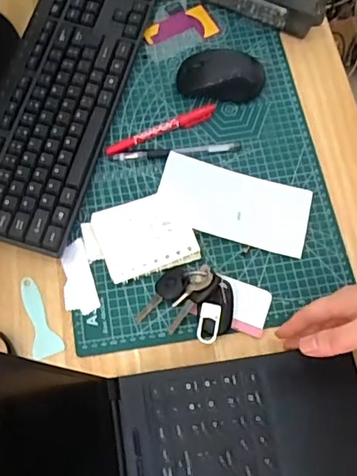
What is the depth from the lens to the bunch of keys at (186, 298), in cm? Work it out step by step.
Opposite edges: (137, 316), (233, 315)
Physical size across the view ≈ 9.9 cm
Size in pixels = √((233 - 137)² + (316 - 315)²) = 96 px
Focal length ≈ 510 px
Depth = focal length · physical size / size in pixels = 510 · 9.9 / 96 = 52.6 cm
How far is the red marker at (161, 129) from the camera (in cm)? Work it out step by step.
Opposite edges: (105, 153), (216, 108)
Physical size across the view ≈ 14.2 cm
Size in pixels = √((216 - 105)² + (153 - 108)²) = 120 px
Depth = focal length · physical size / size in pixels = 510 · 14.2 / 120 = 60.4 cm
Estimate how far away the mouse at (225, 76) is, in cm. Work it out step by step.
Opposite edges: (178, 70), (265, 80)
Physical size across the view ≈ 10.7 cm
Size in pixels = √((265 - 178)² + (80 - 70)²) = 88 px
Depth = focal length · physical size / size in pixels = 510 · 10.7 / 88 = 62.0 cm
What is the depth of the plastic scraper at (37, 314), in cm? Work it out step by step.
Opposite edges: (30, 277), (45, 359)
Physical size across the view ≈ 8.8 cm
Size in pixels = √((45 - 30)² + (359 - 277)²) = 83 px
Depth = focal length · physical size / size in pixels = 510 · 8.8 / 83 = 54.1 cm
